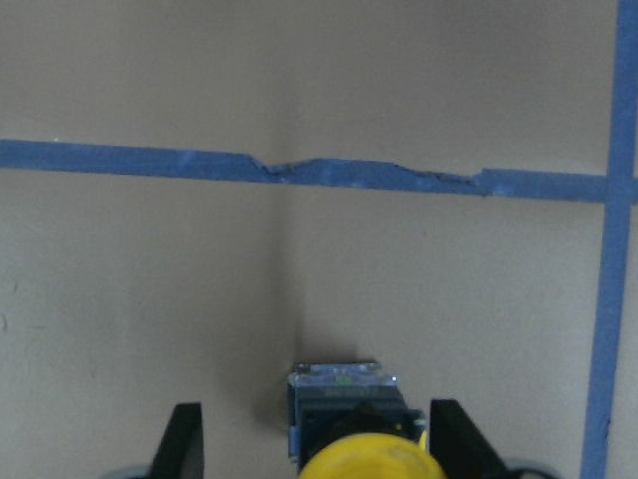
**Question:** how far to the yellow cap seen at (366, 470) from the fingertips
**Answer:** 1.6in

